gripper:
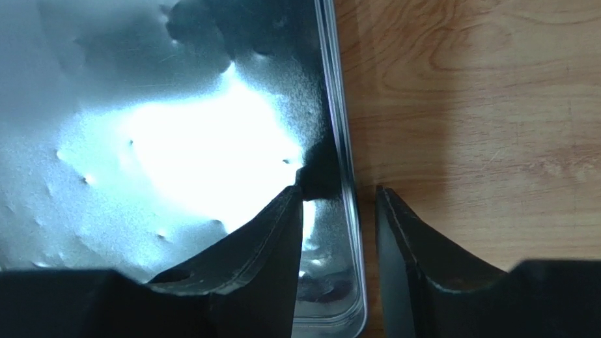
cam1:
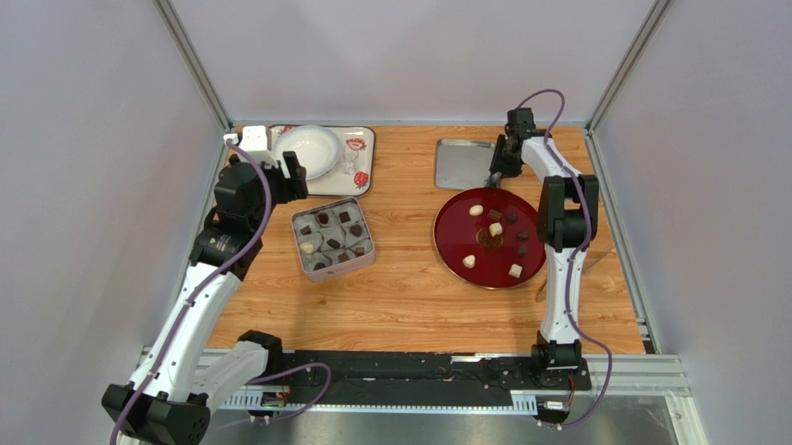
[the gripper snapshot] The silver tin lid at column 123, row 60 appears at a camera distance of 153 mm.
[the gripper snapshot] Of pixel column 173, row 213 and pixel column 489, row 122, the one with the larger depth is pixel column 173, row 213.
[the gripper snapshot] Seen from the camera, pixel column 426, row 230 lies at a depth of 97 mm.
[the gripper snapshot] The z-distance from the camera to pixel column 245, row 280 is 71 mm.
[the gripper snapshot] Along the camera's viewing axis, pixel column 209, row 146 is 159 mm out.
